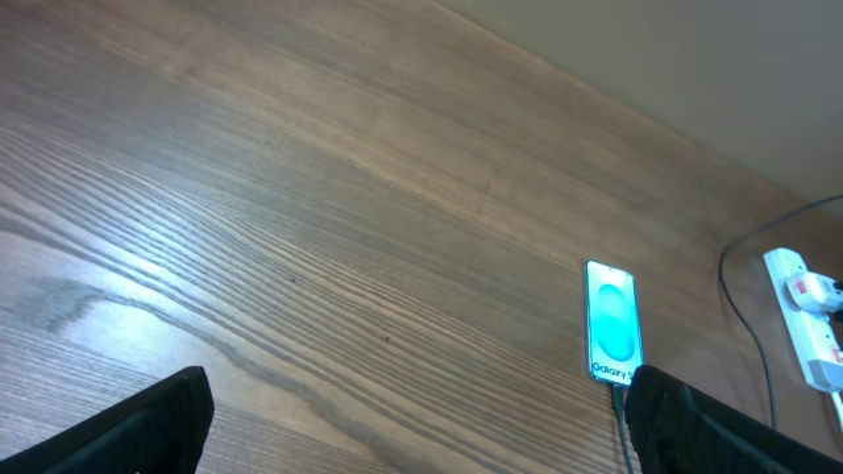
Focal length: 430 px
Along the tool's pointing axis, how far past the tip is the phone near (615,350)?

301 millimeters from the fingertips.

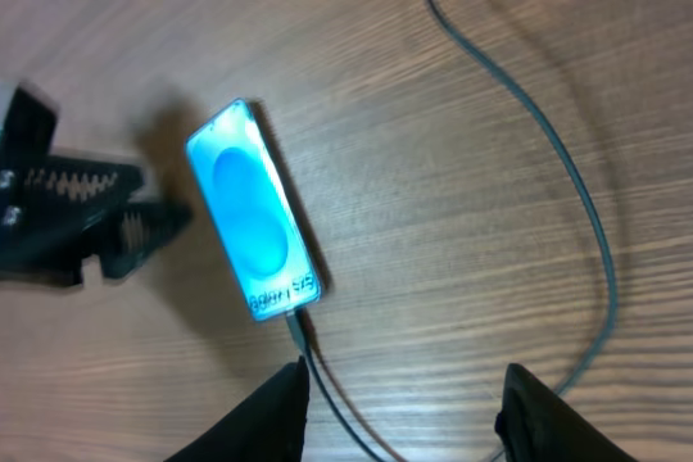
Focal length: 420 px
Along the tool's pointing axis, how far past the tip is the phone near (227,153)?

211 millimeters from the fingertips.

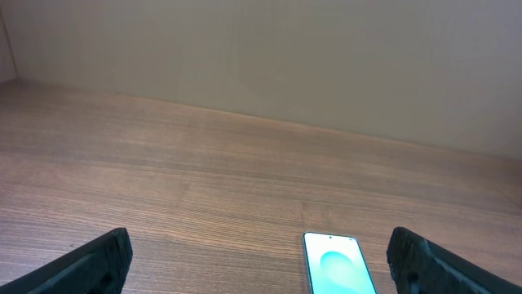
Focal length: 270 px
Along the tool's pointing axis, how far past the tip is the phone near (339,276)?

120 millimeters from the fingertips.

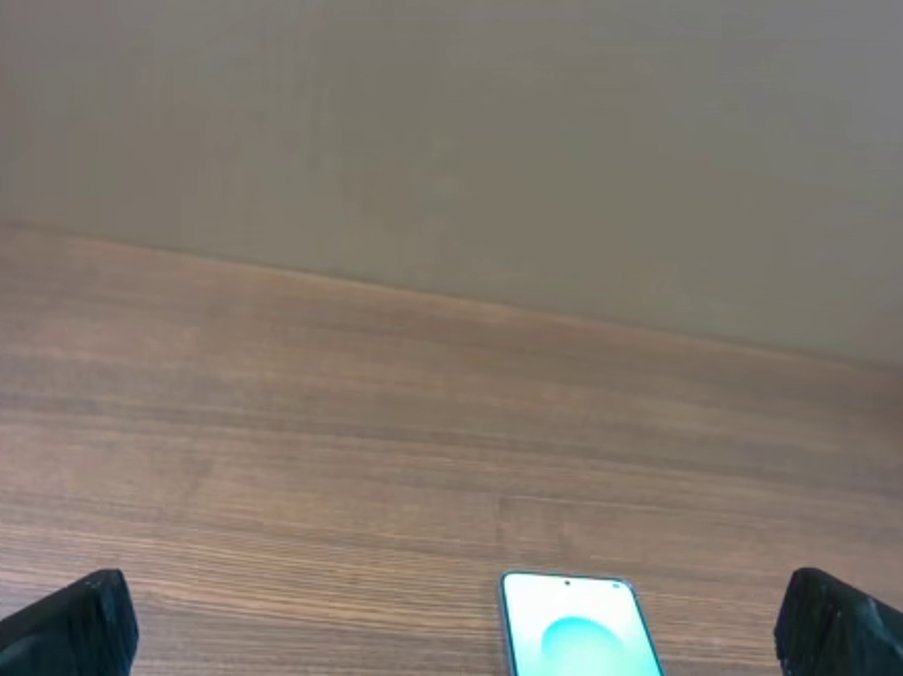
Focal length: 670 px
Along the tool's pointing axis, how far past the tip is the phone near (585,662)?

134 millimeters from the fingertips.

